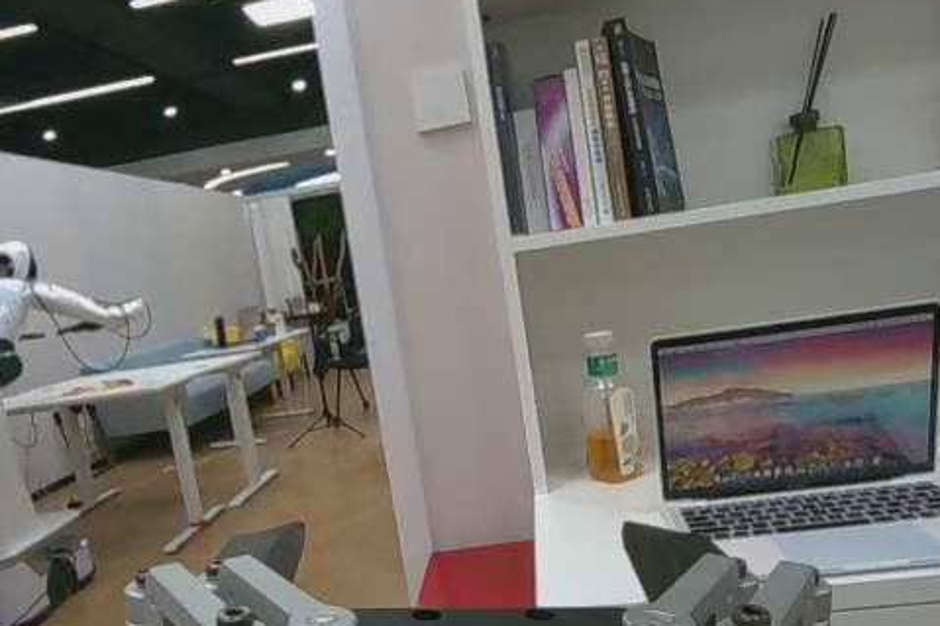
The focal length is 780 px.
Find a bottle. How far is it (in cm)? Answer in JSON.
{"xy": [609, 411], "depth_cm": 102.4}
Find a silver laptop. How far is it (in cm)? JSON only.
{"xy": [797, 426], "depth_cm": 85.9}
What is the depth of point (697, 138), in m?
1.173
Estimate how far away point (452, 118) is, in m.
1.221
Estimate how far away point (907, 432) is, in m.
0.849
